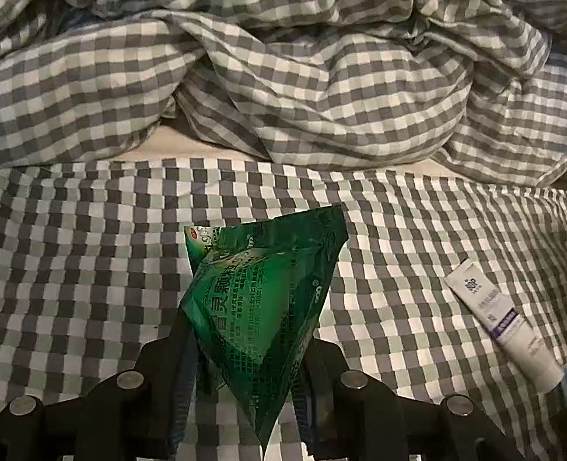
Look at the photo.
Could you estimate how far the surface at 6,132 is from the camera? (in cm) Approx. 17.1 centimetres
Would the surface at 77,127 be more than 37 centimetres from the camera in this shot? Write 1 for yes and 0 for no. 0
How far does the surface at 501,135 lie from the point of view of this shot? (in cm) Approx. 29.8 centimetres
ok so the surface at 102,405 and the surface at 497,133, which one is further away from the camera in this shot The surface at 497,133
